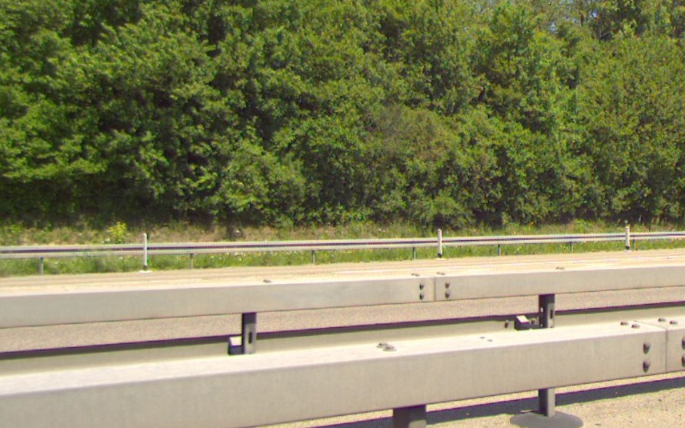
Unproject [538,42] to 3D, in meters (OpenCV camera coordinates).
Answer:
(10.27, -8.69, 40.15)

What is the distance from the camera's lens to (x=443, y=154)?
34.2 metres

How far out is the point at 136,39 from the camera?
28952 millimetres

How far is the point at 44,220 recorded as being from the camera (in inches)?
1091

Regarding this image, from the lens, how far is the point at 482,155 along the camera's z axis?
115 feet

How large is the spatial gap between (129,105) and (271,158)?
5.78 m

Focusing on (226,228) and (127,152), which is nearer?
(127,152)

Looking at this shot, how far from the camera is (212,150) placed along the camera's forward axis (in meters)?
31.1

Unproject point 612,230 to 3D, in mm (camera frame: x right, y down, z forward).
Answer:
(12061, 761, 33910)

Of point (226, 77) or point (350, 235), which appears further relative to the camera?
point (226, 77)

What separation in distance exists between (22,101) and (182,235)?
646 cm

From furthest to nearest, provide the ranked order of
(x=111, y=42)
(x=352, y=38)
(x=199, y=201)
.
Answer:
(x=352, y=38) → (x=199, y=201) → (x=111, y=42)

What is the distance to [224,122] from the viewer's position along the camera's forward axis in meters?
29.9

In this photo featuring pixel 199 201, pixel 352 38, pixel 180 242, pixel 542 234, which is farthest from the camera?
pixel 352 38

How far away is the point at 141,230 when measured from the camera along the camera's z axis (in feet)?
78.2

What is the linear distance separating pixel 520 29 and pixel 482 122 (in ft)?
21.8

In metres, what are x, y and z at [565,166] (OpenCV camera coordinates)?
(11.12, -2.29, 38.28)

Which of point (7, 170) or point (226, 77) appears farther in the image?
point (226, 77)

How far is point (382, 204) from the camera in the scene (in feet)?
109

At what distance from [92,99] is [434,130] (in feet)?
45.2

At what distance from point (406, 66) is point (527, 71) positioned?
6.61 m

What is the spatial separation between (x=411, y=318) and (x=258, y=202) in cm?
2163

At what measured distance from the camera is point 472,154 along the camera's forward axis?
116 ft
